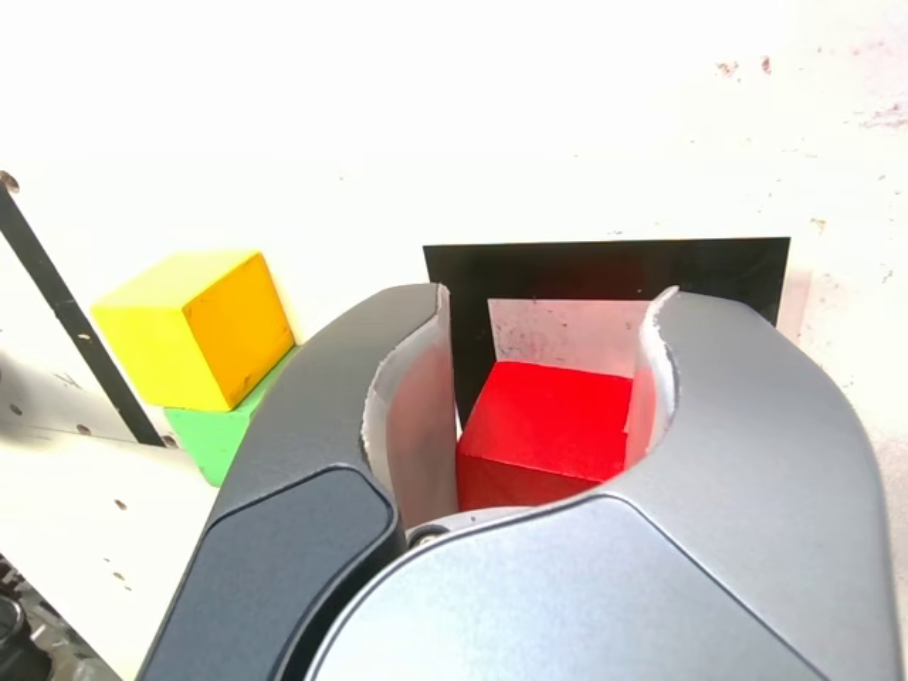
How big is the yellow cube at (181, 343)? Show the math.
True size ~ 5.5 cm
Edge pixels: (129, 374), (274, 290)
Size in the image = sqrt((274 - 129)**2 + (374 - 290)**2) = 168 px
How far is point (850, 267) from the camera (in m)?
0.132
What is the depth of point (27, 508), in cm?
40.3
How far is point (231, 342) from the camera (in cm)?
17.8
